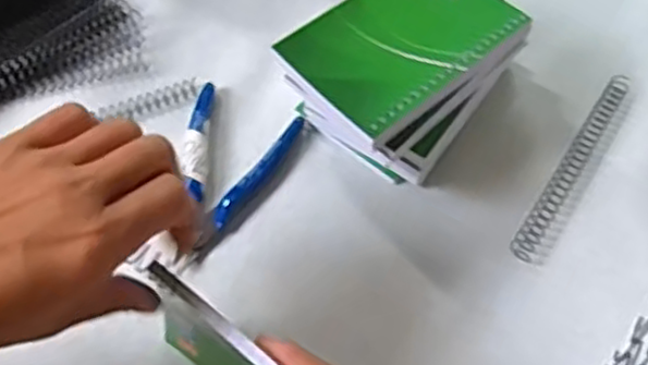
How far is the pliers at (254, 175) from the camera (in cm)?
45.4
